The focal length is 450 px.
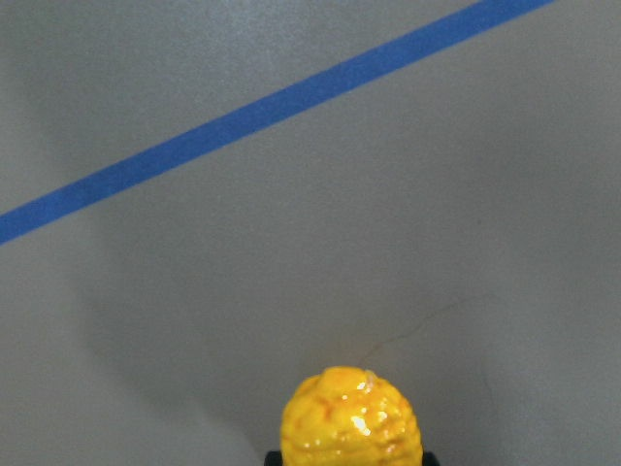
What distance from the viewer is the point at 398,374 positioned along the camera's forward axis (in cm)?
16.4

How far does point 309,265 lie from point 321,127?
0.164 ft

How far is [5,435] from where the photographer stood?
173 millimetres

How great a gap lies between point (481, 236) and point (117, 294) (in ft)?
0.44

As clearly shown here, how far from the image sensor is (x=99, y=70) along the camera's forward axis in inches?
6.42

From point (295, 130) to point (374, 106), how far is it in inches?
1.15

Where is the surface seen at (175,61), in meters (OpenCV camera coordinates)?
(-0.049, -0.061, 0.162)

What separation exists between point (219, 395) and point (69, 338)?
0.200 feet

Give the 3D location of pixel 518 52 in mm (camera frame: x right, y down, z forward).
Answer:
(73, -62, 156)

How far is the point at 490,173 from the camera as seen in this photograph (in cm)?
15.9

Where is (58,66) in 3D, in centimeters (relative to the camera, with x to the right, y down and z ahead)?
(-9.2, -6.1, 16.4)

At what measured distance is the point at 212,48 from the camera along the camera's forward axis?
6.34 inches

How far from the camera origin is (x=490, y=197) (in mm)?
159

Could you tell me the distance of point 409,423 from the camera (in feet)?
0.46

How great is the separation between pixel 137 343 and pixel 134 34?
11.4cm

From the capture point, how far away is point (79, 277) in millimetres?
168

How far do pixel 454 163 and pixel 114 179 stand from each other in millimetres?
124

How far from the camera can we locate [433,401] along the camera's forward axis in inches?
6.47
